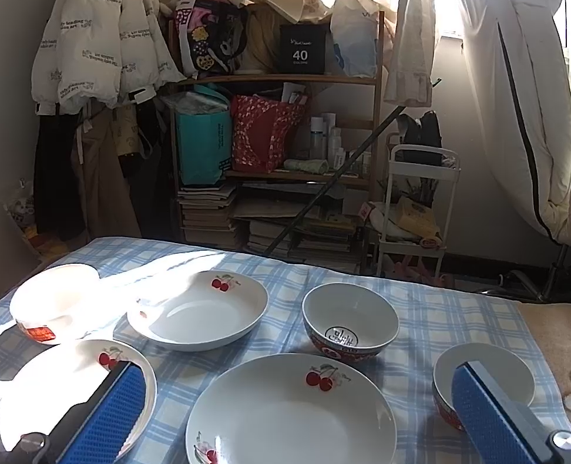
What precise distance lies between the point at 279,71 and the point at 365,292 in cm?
89.0

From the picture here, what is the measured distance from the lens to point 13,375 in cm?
33.3

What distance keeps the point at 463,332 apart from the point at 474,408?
0.408 m

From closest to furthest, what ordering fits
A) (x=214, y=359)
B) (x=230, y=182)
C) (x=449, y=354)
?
(x=449, y=354), (x=214, y=359), (x=230, y=182)

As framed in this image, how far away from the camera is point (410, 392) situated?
1.142ft

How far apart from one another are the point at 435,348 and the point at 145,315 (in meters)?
0.382

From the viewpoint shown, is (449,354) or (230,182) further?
(230,182)

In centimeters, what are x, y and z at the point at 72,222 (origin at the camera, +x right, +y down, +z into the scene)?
(-75.7, -4.7, 113.1)

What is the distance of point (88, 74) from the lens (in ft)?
2.589

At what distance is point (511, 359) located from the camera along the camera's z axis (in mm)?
316

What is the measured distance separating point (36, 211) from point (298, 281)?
103.9 centimetres

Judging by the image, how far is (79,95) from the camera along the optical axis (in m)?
0.789

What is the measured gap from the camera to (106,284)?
53.5 centimetres

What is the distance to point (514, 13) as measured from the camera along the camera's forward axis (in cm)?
56.3

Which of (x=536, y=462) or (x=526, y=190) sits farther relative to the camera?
(x=526, y=190)

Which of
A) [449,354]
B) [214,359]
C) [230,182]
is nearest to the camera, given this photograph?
[449,354]

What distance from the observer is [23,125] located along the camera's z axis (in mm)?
1087

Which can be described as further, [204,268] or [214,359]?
[204,268]

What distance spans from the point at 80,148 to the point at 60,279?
2.580ft

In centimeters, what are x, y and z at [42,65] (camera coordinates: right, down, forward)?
(-71.2, -50.1, 80.3)

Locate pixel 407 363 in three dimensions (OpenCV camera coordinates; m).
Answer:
(0.144, 0.154, 0.390)

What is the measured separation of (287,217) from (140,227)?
550 mm

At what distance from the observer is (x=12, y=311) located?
0.358m
